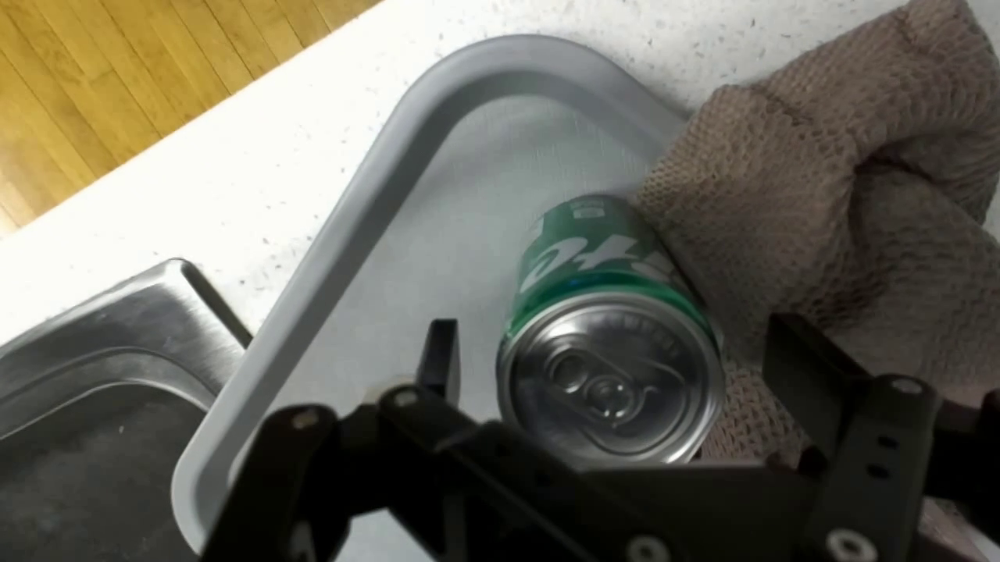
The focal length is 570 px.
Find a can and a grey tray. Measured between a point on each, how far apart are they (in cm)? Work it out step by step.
Can: pixel (609, 368), depth ≈ 13.5 cm
Grey tray: pixel (526, 127), depth ≈ 21.9 cm
Difference in the image plane ≈ 8.0 cm
Depth difference = 21.9 − 13.5 = 8.4 cm
Total distance = √(difference in the image plane² + depth difference²) = √(8.0² + 8.4²) = 11.6 cm
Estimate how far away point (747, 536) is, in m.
0.079
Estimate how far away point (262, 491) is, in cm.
8.6
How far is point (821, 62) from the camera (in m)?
0.182
